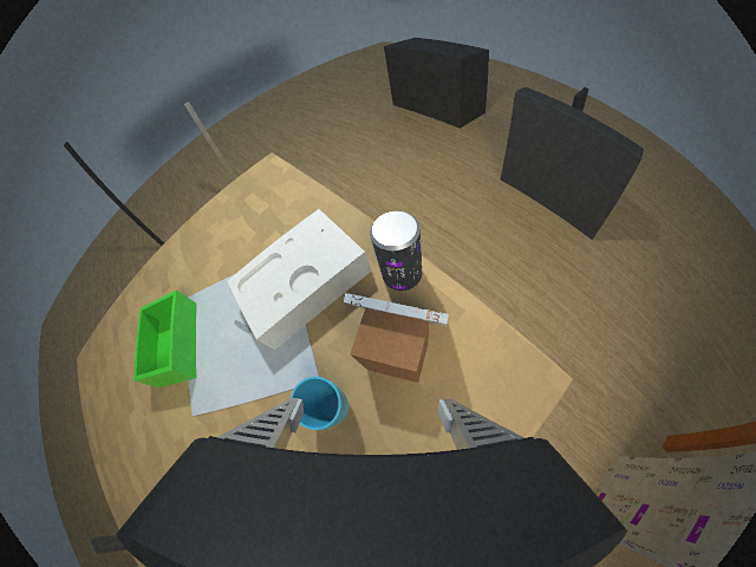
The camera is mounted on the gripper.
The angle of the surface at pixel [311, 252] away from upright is 90°.
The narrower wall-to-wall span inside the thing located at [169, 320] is 112 mm.
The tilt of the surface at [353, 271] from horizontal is 90°.
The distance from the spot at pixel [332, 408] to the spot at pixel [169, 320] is 422 mm.
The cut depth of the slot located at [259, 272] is 8 mm.
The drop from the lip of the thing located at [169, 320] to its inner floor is 57 mm.
